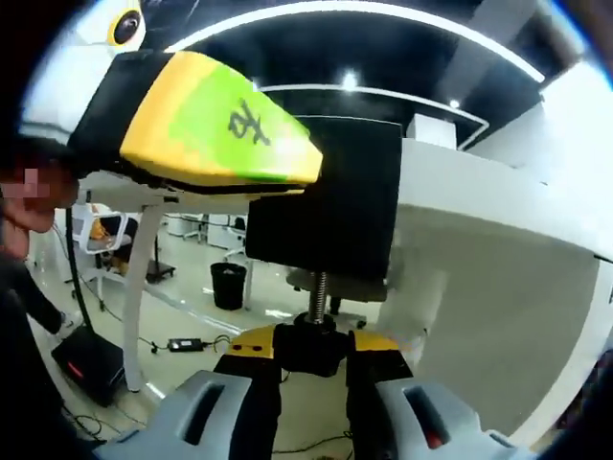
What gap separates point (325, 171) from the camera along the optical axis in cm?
6.2

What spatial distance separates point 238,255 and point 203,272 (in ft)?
2.66

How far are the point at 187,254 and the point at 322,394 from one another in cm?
240.7

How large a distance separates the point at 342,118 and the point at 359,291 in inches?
36.73

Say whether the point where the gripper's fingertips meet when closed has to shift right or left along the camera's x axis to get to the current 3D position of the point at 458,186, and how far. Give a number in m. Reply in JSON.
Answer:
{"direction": "right", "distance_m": 0.039}

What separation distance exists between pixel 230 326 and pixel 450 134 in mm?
3726

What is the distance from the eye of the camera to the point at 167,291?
1.22m

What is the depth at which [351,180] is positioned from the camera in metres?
0.06

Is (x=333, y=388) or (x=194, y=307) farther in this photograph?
(x=194, y=307)

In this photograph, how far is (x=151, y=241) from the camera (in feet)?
1.40

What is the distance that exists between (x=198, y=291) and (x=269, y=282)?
727mm

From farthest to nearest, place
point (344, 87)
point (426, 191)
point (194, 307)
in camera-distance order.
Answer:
point (344, 87)
point (194, 307)
point (426, 191)

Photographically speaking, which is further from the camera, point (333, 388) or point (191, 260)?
point (191, 260)

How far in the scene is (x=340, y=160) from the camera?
2.41 inches

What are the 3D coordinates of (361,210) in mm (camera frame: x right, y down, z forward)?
(14, -6, 61)

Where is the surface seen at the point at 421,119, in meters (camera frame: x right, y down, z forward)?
(1.709, -1.779, 2.549)

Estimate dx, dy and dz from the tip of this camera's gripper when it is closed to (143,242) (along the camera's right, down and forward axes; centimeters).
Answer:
(-48.9, -2.1, 28.5)

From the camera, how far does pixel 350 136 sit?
0.197ft

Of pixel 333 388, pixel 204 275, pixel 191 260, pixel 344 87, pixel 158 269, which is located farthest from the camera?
pixel 344 87

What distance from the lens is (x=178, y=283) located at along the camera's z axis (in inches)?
55.74

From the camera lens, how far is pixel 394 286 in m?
0.96

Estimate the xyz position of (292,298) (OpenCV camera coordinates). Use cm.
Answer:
(-18.5, 56.7, 162.1)

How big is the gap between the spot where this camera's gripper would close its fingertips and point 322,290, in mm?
47

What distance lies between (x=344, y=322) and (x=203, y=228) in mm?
2875

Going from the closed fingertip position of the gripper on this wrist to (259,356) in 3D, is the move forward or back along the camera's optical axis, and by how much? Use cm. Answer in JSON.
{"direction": "back", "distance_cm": 5.5}

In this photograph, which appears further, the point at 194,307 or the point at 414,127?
the point at 414,127

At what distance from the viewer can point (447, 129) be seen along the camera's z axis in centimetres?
247.3
